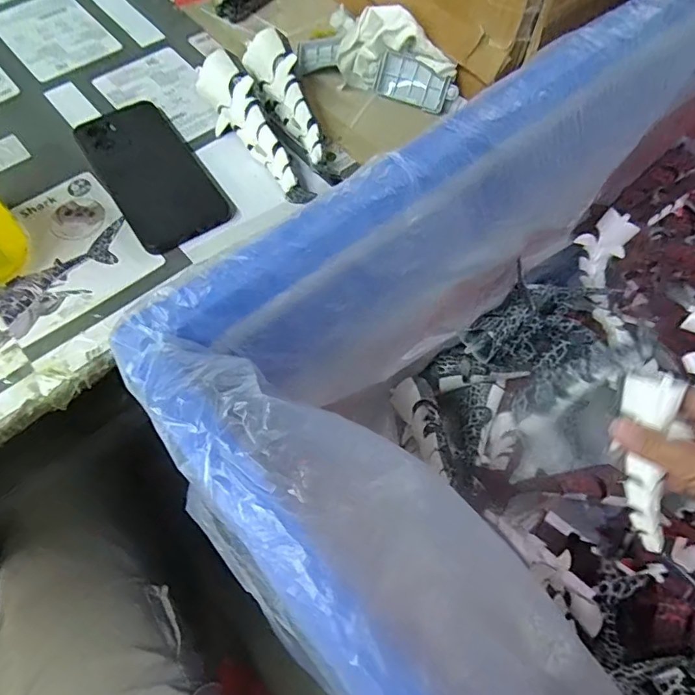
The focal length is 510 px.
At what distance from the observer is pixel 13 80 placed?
1.630 ft

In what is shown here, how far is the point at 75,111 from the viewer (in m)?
0.472

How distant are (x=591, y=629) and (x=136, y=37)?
0.738 m

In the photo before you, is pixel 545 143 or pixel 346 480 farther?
pixel 545 143

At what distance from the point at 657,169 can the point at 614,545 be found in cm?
53.7

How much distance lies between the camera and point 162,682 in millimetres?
449

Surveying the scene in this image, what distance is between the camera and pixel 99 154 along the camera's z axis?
1.461 ft

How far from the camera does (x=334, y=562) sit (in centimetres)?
20.8

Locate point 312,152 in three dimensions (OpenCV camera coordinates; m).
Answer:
(-0.031, -0.170, 0.446)

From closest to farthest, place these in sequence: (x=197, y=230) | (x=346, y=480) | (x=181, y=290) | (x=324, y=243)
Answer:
(x=346, y=480) < (x=181, y=290) < (x=324, y=243) < (x=197, y=230)

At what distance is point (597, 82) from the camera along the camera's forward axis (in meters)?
0.392

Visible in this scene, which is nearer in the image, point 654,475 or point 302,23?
point 654,475

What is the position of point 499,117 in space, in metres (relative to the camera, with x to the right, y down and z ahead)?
(0.101, -0.154, 0.342)

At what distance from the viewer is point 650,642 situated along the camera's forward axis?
19.15 inches

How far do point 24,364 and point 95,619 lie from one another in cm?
25.5

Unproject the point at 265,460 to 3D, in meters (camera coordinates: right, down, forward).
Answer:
(-0.037, 0.051, 0.232)

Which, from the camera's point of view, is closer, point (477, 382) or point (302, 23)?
point (302, 23)

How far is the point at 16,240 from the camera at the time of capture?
37.7 centimetres

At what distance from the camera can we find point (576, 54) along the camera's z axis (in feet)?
1.213

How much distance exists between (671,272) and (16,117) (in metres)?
0.804

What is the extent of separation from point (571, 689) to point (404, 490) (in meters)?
0.134

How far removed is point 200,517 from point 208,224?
22.6cm

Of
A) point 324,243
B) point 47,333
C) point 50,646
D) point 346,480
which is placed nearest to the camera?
point 346,480
